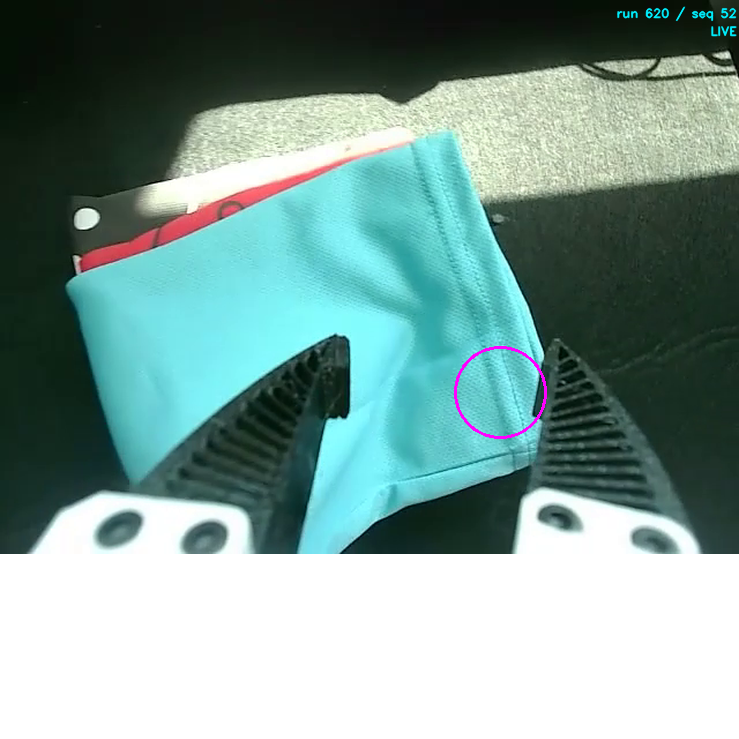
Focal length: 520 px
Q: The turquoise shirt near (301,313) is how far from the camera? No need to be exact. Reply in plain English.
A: Estimated at 8 inches.
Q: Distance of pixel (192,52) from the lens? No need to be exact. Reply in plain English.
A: 11 inches.
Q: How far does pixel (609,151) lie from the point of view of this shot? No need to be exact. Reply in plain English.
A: It's about 13 inches away.
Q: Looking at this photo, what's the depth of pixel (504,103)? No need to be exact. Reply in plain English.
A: It's about 13 inches away.
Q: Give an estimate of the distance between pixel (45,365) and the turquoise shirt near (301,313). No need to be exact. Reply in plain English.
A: Roughly 5 inches in a straight line.
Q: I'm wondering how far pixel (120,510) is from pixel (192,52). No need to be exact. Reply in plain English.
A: That's roughly 11 inches.
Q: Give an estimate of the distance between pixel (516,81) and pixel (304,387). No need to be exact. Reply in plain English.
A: Straight line: 11 inches.
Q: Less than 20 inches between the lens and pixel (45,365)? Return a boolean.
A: true
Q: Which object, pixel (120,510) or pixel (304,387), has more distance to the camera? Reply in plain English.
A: Pixel (304,387).
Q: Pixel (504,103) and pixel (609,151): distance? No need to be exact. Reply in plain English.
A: Straight line: 3 inches.
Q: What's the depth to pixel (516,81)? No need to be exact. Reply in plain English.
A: About 13 inches.
